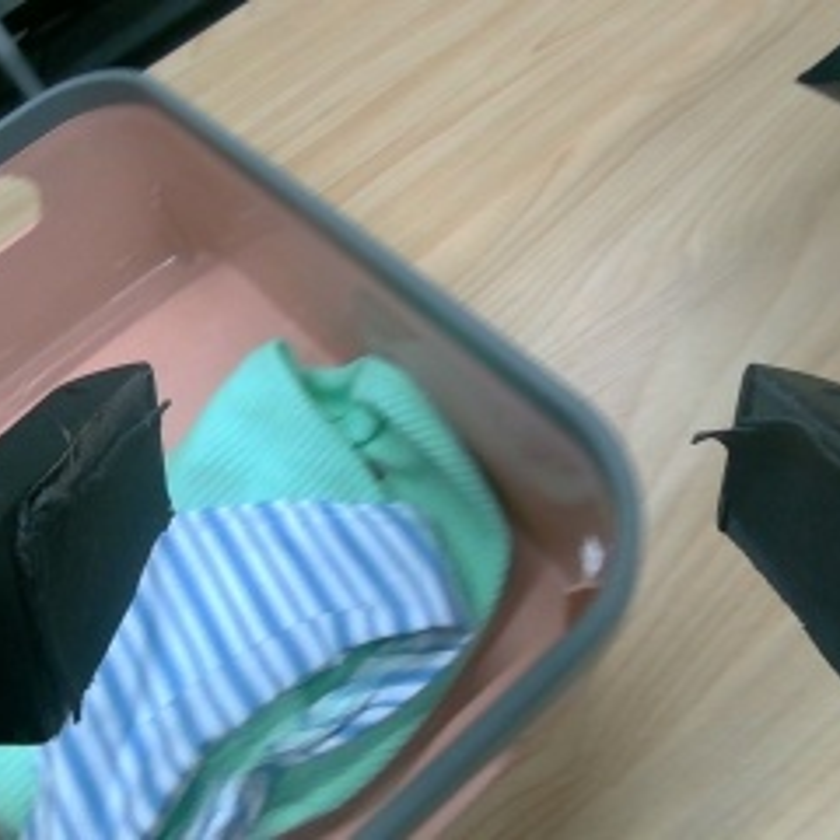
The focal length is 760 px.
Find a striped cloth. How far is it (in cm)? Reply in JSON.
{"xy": [281, 582], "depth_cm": 22.5}
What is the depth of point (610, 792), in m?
0.200
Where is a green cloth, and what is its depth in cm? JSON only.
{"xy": [309, 432], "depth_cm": 24.1}
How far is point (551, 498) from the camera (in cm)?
20.5
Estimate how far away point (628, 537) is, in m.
0.143
